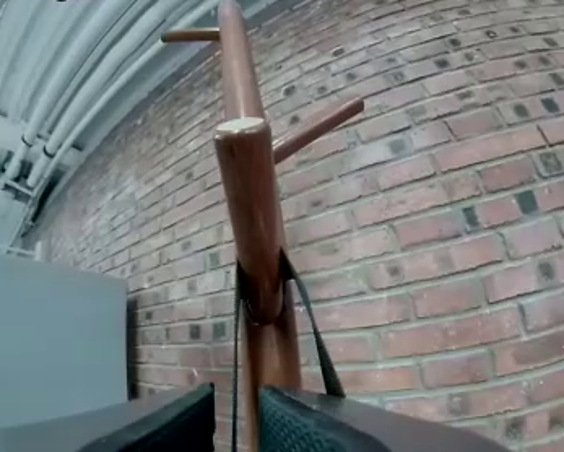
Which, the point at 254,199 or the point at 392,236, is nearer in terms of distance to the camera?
the point at 254,199

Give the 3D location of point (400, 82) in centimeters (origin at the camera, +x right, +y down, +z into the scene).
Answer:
(27.4, -32.4, 51.7)

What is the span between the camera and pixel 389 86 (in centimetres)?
52.5

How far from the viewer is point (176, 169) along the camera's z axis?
2.511 ft

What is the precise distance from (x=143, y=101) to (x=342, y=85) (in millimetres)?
1083

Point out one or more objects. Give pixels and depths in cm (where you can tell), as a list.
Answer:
- pole [254,220]: 9.9 cm
- strap [238,379]

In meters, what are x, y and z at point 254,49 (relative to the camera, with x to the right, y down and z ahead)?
(-0.075, -0.642, 0.809)

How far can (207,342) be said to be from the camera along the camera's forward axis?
507 mm

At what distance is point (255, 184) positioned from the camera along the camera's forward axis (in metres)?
0.093

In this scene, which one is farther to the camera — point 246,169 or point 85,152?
point 85,152

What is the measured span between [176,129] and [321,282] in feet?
2.553

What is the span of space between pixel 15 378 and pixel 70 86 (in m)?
1.698

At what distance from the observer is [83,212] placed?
3.586 feet

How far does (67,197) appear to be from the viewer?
1349 mm

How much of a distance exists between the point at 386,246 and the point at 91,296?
2.226 feet

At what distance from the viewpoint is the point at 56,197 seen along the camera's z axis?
1.544 meters

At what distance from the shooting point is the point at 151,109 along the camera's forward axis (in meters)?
1.034

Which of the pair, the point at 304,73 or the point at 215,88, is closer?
the point at 304,73
